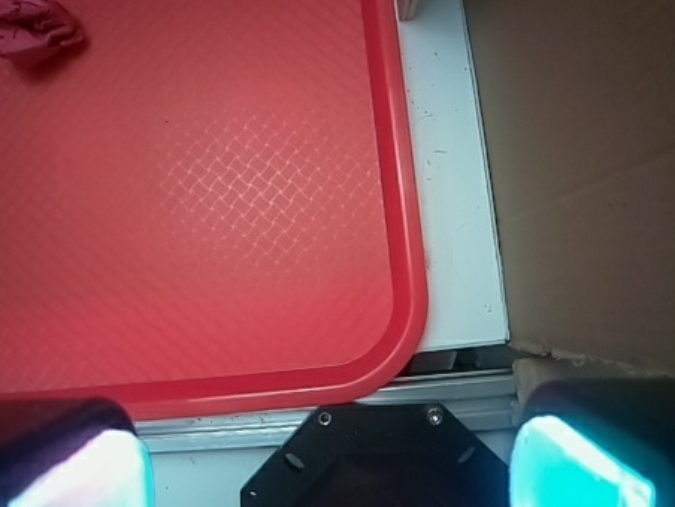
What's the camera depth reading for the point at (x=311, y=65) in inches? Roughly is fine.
12
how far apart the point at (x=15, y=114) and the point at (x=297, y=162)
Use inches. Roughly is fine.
7
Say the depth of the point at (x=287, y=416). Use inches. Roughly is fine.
11
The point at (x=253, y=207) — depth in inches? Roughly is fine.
12
